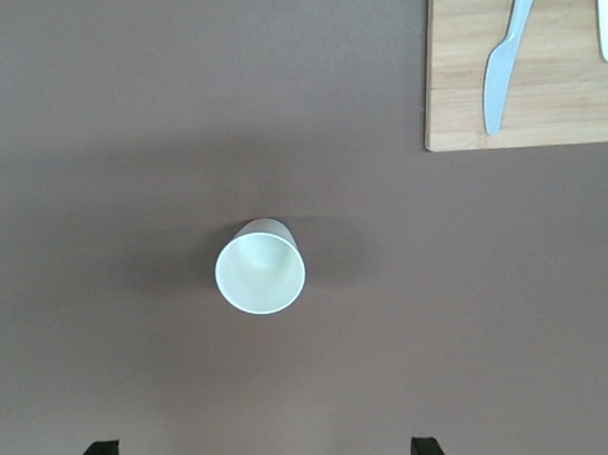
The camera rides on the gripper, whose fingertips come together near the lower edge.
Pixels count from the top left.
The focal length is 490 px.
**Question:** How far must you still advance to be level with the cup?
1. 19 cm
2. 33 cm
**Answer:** 2

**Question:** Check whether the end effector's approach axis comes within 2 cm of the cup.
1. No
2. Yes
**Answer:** 1

